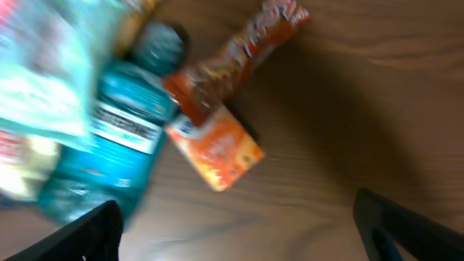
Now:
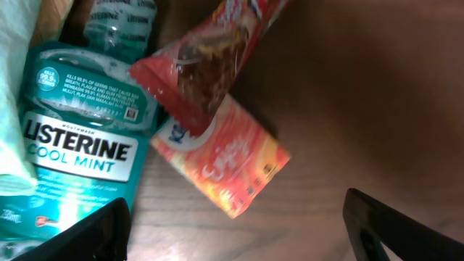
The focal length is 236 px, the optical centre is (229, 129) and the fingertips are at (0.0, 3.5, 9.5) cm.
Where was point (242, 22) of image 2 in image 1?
[236, 58]
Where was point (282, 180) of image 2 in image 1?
[258, 175]
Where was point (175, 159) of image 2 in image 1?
[183, 144]
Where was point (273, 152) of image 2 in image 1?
[252, 148]
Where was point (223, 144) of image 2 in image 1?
[217, 138]
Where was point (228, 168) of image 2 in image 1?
[219, 155]
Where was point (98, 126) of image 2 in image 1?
[138, 115]
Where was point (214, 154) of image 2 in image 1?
[211, 144]
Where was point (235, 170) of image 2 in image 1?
[224, 157]
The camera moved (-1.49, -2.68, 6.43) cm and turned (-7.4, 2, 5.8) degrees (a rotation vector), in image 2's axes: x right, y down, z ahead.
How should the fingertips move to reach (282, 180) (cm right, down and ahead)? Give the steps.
Match in image 1: (258, 175)
Lens distortion: small
With the camera's turn undone = (258, 175) rotated by (7.4, -2, -5.8) degrees = (252, 141)
Shift in y = 141 − 180 = -39 px
Pixels from centre = 141 − 129 = 12 px
Depth = (focal length × move down − pixels from centre × move ahead) / shift = (236 × (-2.68) − 12 × 6.43) / (-39) = (-632.48 − 77.16) / (-39) = -709.64 / (-39) = 18.2 cm
Right of the camera = (x − centre x) × depth / focal length = (282 − 229) × 18.2 / 236 = 4.1 cm
Down from the camera = (y − centre y) × depth / focal length = (180 − 129) × 18.2 / 236 = 3.9 cm
From the fingertips = (right, down, depth) − fingertips = (4.1, 3.9, 18.2) − (0.0, 3.5, 9.5) = (4.1, 0.4, 8.7) cm
Between the fingers? no
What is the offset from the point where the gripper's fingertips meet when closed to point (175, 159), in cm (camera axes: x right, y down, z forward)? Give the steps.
Match in image 1: (183, 144)
Lens distortion: small
With the camera's turn undone = (183, 144) rotated by (7.4, -2, -5.8) degrees = (175, 119)
Shift in y = 119 − 159 = -40 px
Pixels from centre = 119 − 129 = -10 px
Depth = (focal length × move down − pixels from centre × move ahead) / shift = (236 × (-2.68) − (-10) × 6.43) / (-40) = (-632.48 − (-64.3)) / (-40) = -568.18 / (-40) = 14.2 cm
Right of the camera = (x − centre x) × depth / focal length = (175 − 229) × 14.2 / 236 = -3.2 cm
Down from the camera = (y − centre y) × depth / focal length = (159 − 129) × 14.2 / 236 = 1.8 cm
From the fingertips = (right, down, depth) − fingertips = (-3.2, 1.8, 14.2) − (0.0, 3.5, 9.5) = (-3.2, -1.7, 4.7) cm
Between the fingers? no
